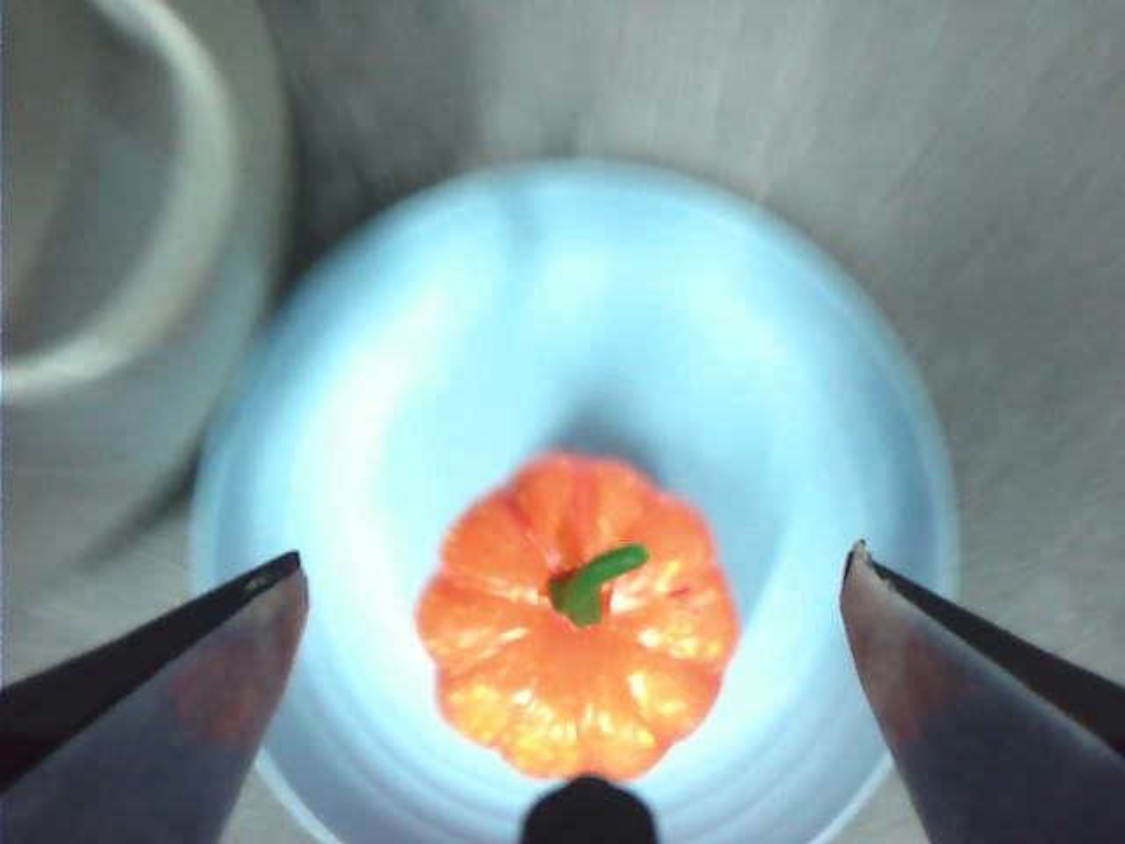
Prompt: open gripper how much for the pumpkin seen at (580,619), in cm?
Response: Looks like 7.2 cm.

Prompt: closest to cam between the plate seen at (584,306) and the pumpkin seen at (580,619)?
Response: The pumpkin sits closer.

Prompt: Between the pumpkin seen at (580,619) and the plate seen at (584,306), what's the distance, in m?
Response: Somewhere around 0.101 m.

